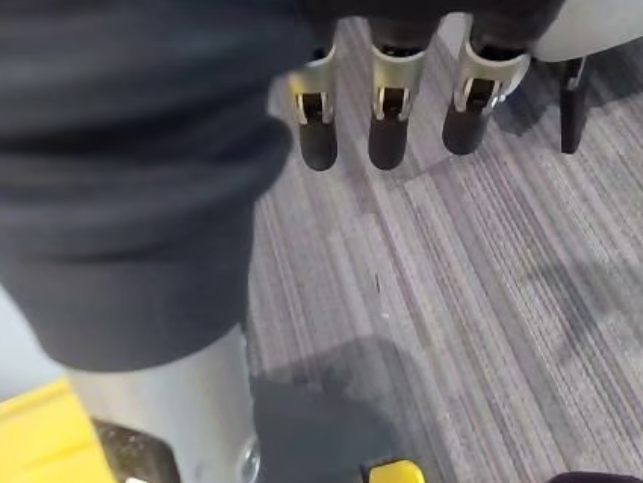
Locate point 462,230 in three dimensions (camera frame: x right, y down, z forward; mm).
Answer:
(207, -15, 677)

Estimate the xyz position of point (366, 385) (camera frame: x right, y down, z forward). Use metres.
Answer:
(0.067, 0.212, 0.661)

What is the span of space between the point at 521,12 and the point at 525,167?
0.65 m

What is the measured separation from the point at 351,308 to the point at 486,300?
0.21 meters

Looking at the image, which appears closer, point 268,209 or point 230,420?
point 230,420

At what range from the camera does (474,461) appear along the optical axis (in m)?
0.56

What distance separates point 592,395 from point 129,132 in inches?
24.41

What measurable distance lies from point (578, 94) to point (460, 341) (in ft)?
1.14

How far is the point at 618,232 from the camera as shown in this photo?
58.0 centimetres

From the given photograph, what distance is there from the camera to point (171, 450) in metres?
0.06

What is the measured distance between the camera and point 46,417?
320mm

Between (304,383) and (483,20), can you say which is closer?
(483,20)

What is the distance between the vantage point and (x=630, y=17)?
423 millimetres

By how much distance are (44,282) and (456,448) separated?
2.037ft

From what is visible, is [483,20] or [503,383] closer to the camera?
[483,20]

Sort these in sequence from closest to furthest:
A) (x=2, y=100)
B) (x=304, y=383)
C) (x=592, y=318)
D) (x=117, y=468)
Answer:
1. (x=2, y=100)
2. (x=117, y=468)
3. (x=592, y=318)
4. (x=304, y=383)

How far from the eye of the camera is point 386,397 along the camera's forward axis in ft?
2.10

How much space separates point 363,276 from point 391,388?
0.595 feet

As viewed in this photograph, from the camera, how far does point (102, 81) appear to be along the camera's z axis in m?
0.04

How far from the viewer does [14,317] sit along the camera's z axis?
0.55 meters

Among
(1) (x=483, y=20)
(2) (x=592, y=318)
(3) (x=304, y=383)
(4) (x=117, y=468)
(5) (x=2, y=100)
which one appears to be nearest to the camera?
(5) (x=2, y=100)

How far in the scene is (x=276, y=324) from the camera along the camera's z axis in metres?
0.79

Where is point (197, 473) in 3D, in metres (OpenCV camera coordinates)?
(-0.017, 0.032, 0.061)
